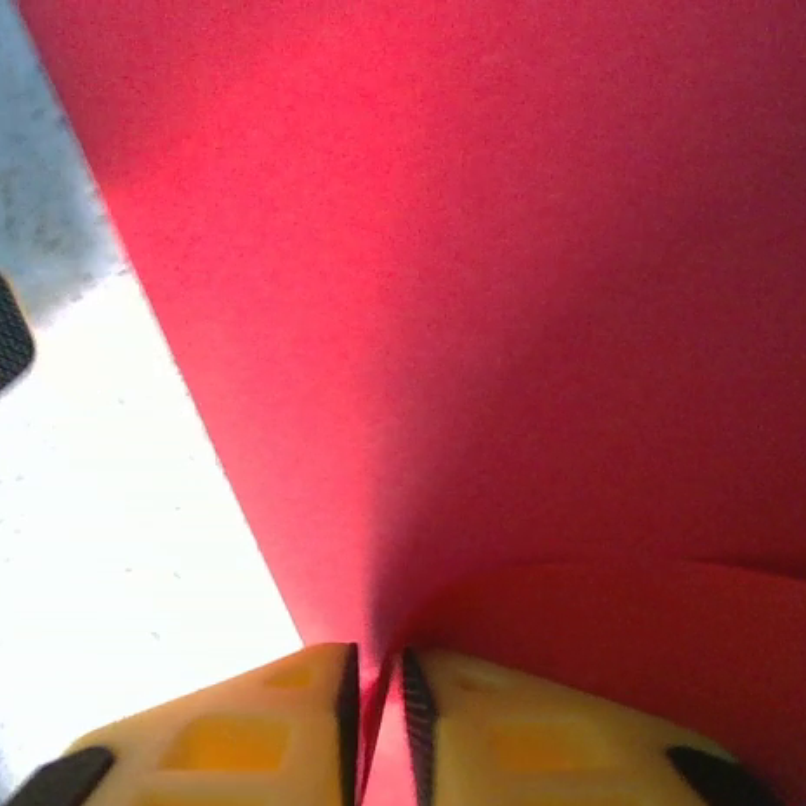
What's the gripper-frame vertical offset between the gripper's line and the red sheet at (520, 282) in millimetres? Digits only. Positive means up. +57
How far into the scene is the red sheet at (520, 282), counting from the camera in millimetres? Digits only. 61
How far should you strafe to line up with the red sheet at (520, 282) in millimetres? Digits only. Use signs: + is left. -11
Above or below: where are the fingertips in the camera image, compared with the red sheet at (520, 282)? below
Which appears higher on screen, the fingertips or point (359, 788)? the fingertips
